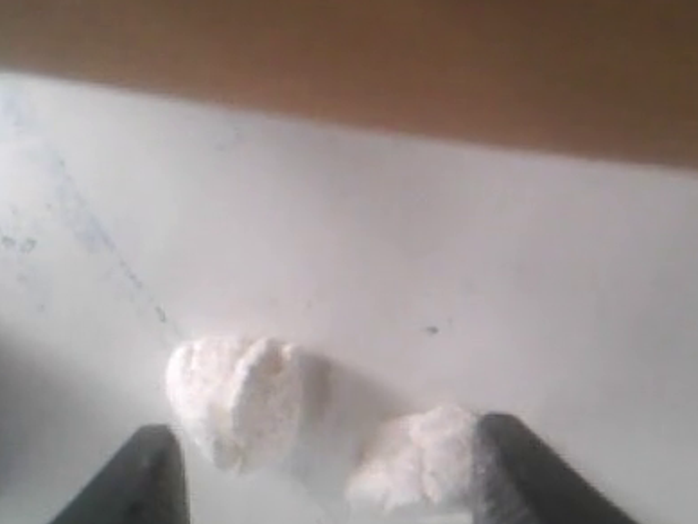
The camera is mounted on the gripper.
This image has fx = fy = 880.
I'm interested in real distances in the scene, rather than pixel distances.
As the crow flies, pixel [485, 70] to pixel [271, 291] is 4.7 centimeters.
From the lens, pixel [34, 198] is about 13.8 centimeters away.
The real-world distance between pixel [478, 316] and pixel [503, 298] is approximately 0.5 centimeters.
The distance from pixel [34, 198] to pixel [485, 216] is 7.0 centimeters.
From the lens, pixel [485, 70] is about 13.2 centimeters away.
